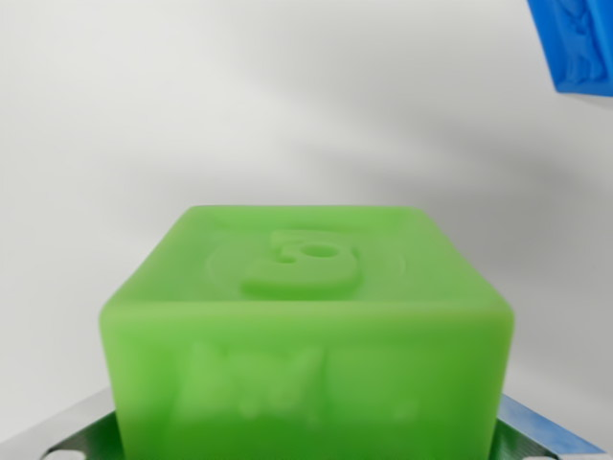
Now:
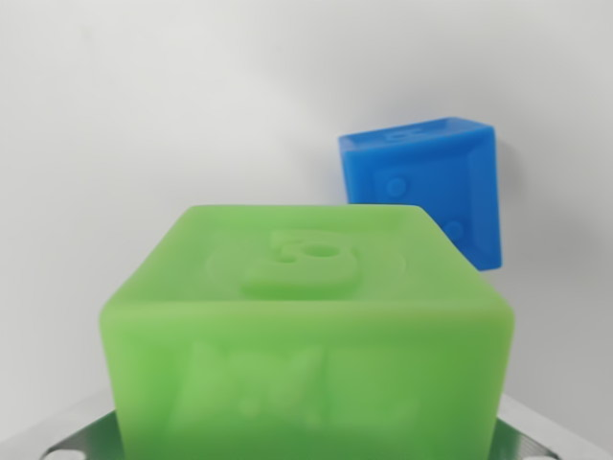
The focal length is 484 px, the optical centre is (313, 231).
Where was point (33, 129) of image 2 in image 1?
[219, 61]
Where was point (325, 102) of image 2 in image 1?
out of view
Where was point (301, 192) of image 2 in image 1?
[490, 52]
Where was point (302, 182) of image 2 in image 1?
[489, 41]
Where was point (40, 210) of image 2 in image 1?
[239, 142]
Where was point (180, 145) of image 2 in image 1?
[361, 37]
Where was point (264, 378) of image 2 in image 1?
moved
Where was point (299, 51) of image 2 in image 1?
out of view
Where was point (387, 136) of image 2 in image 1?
out of view
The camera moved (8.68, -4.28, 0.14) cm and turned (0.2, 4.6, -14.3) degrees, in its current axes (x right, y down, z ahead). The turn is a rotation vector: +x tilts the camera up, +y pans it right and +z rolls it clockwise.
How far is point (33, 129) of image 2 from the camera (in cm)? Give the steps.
Same point in image 1: (219, 61)
Lens distortion: small
With the camera's turn undone = (219, 61) rotated by (-0.2, -4.6, 14.3) degrees = (224, 37)
Shift in x = 224 - 33 = 191 px
Pixels from centre = 224 - 313 = -89 px
Depth = (focal length · move right - pixels from centre · move ahead) / shift = (484 · 8.68 - (-89) · 0.14) / 191 = (4201.12 - (-12.46)) / 191 = 4213.58 / 191 = 22.1 cm
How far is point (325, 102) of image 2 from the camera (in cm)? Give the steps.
Same point in image 1: out of view, so can't triangulate
Estimated depth ≈ 21.9 cm
